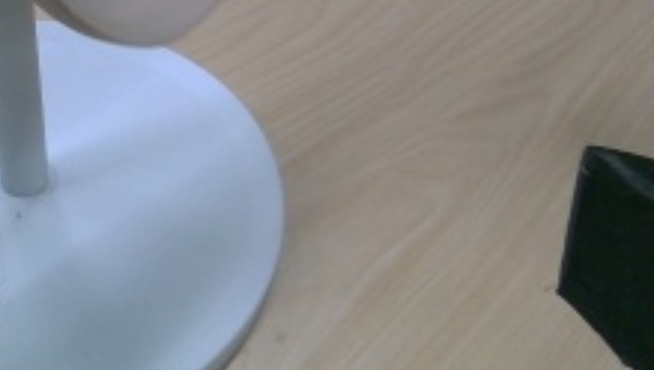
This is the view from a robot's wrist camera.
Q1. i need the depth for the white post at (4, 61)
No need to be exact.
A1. Around 19 cm

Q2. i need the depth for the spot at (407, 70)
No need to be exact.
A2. Around 37 cm

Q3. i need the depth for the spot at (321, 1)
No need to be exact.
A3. Around 39 cm

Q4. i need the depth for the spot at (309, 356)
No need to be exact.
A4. Around 24 cm

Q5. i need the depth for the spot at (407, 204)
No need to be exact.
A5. Around 30 cm

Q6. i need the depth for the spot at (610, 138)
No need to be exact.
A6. Around 37 cm

